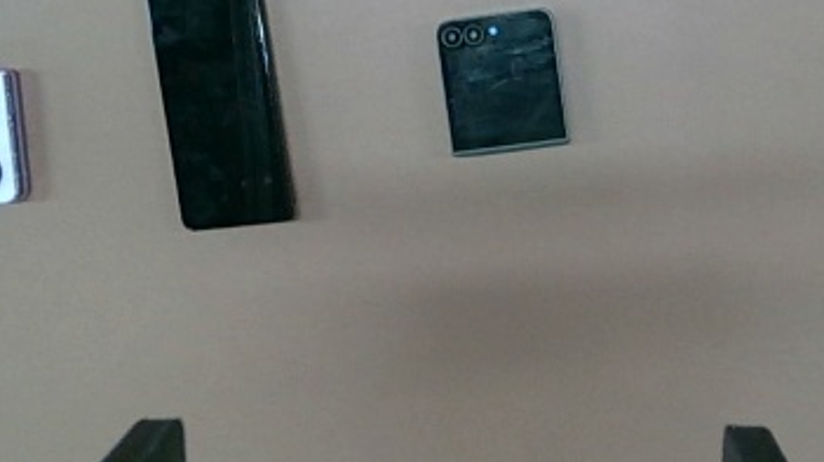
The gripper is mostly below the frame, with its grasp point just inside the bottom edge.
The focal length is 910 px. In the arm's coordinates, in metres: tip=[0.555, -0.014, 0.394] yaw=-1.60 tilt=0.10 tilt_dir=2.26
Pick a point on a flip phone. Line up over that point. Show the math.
Flip phone: pixel (503, 83)
Spot straight below the gripper: (545, 105)
Offset right in the image ≈ -0.024 m
Offset up in the image ≈ 0.014 m
Image right, in the arm's axes = (cos(yaw), sin(yaw)) = (cos(-1.60), sin(-1.60)) = (-0.029, -1.000)
Image up, in the arm's axes = (-sin(yaw), cos(yaw)) = (1.000, -0.029)
Move = offset right × image right + offset up × image up = -0.024 × (-0.029, -1.000) + 0.014 × (1.000, -0.029) = (0.015, 0.024) m
New position = tip + move = (0.555, -0.014) + (0.015, 0.024) = (0.570, 0.010) m
Length of the move = √(0.015² + 0.024²) = 0.028 m
Already lined up (within 0.02 m)? 0.028 ≥ 0.02, so no
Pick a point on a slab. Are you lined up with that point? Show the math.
Slab: pixel (219, 104)
Spot straight below the gripper: (545, 105)
Offset right in the image ≈ -0.201 m
Offset up in the image ≈ 0.003 m
Image right, in the arm's axes = (cos(yaw), sin(yaw)) = (cos(-1.60), sin(-1.60)) = (-0.029, -1.000)
Image up, in the arm's axes = (-sin(yaw), cos(yaw)) = (1.000, -0.029)
Move = offset right × image right + offset up × image up = -0.201 × (-0.029, -1.000) + 0.003 × (1.000, -0.029) = (0.009, 0.201) m
New position = tip + move = (0.555, -0.014) + (0.009, 0.201) = (0.564, 0.187) m
Length of the move = √(0.009² + 0.201²) = 0.201 m
Lined up (within 0.02 m)? 0.201 ≥ 0.02, so no
